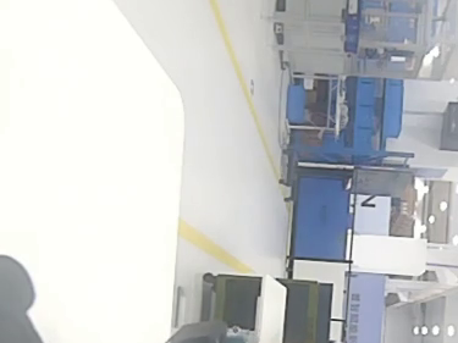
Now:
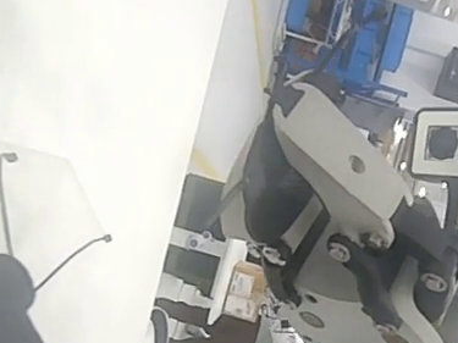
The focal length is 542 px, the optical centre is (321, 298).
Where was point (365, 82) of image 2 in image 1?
[372, 152]
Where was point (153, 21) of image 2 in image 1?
[105, 192]
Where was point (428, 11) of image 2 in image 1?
[416, 77]
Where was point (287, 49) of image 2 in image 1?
[294, 140]
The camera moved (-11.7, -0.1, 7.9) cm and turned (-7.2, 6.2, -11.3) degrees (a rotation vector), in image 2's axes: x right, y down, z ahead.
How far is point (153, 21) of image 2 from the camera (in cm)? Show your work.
Same point in image 1: (105, 192)
Lens distortion: small
Without the rotation = (105, 192) rotated by (7.2, -6.2, 11.3) degrees = (59, 61)
Disparity in x = 59 − 153 = -94 px
Pixels from centre = 59 − 321 = -262 px
Depth = (focal length × move right − pixels from centre × move ahead) ÷ disparity = (542 × (-11.7) − (-262) × 7.9) ÷ (-94) = (-6341.4 − (-2069.8)) ÷ (-94) = -4271.6 ÷ (-94) = 45.4 cm
